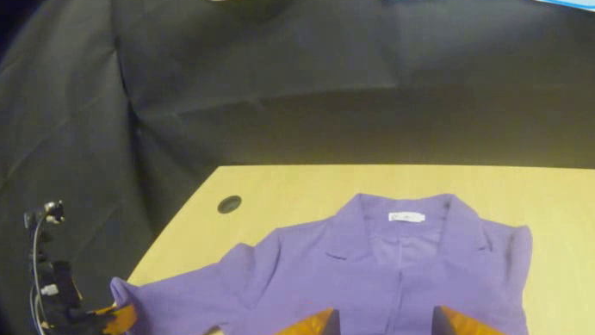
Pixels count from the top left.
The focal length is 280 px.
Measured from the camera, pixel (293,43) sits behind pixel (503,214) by 0.135 meters.
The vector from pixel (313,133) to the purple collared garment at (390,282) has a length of 0.380 meters.
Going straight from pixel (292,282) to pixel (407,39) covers 0.438 meters.
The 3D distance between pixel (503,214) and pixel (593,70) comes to 0.339 meters.
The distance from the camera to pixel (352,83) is 0.464 meters.
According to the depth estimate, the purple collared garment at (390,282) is 0.269 meters from the camera.
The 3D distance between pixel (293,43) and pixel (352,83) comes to 0.144 meters.
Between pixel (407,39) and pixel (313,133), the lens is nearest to pixel (407,39).
